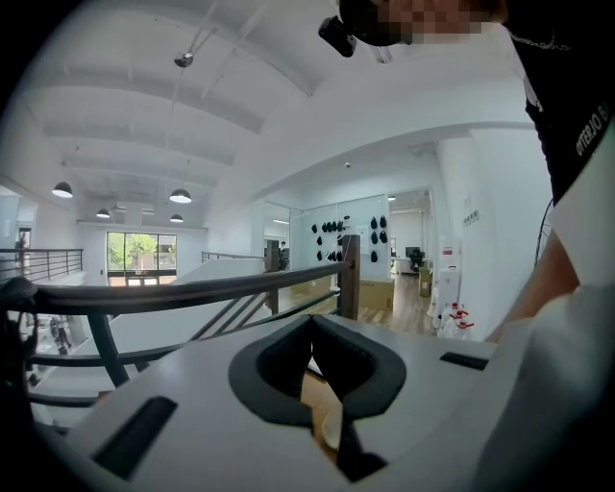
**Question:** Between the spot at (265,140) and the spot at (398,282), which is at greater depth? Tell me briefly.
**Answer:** The spot at (398,282), it's more distant.

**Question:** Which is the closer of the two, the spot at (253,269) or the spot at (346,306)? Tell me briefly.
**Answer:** The spot at (346,306), I think.

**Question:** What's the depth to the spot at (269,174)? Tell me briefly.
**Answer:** Its depth is about 2.14 m.

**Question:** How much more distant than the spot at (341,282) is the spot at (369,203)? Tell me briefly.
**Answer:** Something like 1.85 m.

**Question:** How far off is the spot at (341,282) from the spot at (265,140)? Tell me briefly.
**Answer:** That's roughly 2.74 m.

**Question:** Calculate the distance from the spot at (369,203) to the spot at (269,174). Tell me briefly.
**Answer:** It comes to 2.17 m.

